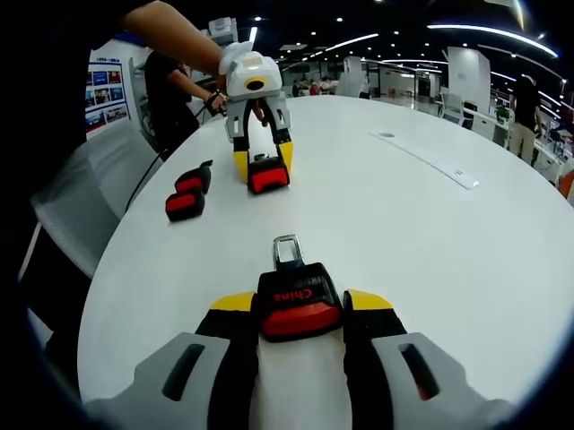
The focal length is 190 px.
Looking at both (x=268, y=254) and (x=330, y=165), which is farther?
(x=330, y=165)

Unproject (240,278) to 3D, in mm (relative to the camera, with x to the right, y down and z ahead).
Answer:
(-44, 56, 148)

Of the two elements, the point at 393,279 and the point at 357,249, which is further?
the point at 357,249

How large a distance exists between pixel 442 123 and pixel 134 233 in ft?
3.540

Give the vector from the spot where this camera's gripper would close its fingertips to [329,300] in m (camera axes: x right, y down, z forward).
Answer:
(0.017, -0.011, -0.028)

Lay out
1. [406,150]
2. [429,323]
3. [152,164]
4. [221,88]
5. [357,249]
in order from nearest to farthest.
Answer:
1. [429,323]
2. [357,249]
3. [221,88]
4. [406,150]
5. [152,164]

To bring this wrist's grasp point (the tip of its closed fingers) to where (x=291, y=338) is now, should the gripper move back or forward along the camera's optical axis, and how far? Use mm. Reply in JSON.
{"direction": "back", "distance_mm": 26}

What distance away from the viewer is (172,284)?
0.470 feet

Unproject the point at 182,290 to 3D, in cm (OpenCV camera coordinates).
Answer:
(-9.9, 7.2, 13.8)

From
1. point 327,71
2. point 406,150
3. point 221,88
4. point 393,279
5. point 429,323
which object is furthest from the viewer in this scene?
point 327,71

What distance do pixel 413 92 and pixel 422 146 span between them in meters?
6.427

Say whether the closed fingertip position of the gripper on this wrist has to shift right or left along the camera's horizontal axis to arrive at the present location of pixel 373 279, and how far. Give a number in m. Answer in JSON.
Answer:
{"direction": "right", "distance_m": 0.058}

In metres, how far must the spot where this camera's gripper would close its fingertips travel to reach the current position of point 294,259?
0.035

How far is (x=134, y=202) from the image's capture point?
0.979ft

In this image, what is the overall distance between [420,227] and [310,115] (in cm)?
66.6

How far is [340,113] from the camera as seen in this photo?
67.8cm

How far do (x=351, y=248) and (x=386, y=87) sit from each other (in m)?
6.958

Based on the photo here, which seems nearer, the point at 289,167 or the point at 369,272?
the point at 369,272

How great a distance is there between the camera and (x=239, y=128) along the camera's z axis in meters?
0.250

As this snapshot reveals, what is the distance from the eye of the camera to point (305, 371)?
3.33 inches

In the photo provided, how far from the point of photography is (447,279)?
0.113m

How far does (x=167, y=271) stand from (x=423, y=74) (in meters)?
6.976

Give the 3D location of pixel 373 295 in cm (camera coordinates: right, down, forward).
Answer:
(4.6, 4.8, 9.4)

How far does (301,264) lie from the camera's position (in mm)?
146

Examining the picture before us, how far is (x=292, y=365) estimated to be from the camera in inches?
3.47

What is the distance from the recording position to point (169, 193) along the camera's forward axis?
0.301 m

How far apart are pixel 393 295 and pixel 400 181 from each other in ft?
0.592
